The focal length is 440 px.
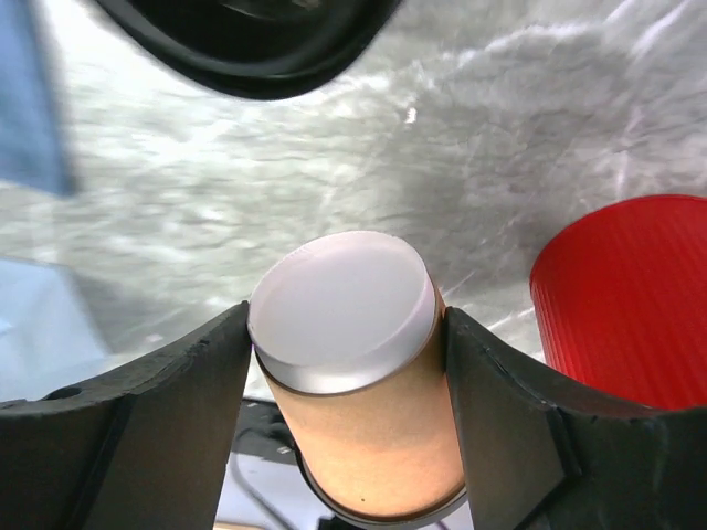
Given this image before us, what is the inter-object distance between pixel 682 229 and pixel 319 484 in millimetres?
185

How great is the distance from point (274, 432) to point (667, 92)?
0.40 m

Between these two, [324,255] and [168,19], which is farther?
[324,255]

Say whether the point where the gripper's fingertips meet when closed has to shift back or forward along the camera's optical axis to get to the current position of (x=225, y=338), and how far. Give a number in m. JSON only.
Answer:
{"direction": "back", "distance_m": 0.029}

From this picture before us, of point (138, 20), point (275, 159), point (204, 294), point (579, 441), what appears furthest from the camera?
point (204, 294)

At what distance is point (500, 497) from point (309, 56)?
98mm

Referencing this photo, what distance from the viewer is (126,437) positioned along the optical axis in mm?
71

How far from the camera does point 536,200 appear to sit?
0.687ft

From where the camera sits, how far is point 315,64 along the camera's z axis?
91mm

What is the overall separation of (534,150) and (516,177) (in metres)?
0.01

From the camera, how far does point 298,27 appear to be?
0.301ft

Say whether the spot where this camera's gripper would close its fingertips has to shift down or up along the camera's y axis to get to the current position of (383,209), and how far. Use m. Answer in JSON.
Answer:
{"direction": "up", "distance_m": 0.046}

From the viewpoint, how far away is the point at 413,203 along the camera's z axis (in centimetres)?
21.9

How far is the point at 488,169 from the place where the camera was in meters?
0.20

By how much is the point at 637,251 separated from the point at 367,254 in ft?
0.39

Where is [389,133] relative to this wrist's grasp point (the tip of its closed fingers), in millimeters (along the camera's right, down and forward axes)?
(18, -76, 44)

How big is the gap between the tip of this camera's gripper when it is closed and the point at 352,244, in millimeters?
27

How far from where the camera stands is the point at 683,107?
6.74 inches

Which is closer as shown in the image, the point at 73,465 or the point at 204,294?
the point at 73,465

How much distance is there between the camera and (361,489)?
0.15 metres

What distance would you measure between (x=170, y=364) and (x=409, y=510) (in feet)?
0.37

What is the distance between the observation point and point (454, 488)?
163 mm

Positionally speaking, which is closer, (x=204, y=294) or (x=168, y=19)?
(x=168, y=19)

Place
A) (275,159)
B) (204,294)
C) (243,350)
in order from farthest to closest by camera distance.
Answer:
(204,294) → (275,159) → (243,350)

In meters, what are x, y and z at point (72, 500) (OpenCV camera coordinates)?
(-0.042, 0.034, 0.062)

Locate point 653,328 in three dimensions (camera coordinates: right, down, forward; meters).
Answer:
(0.106, 0.024, 0.157)

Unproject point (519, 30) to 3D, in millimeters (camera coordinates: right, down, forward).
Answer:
(58, -86, 159)
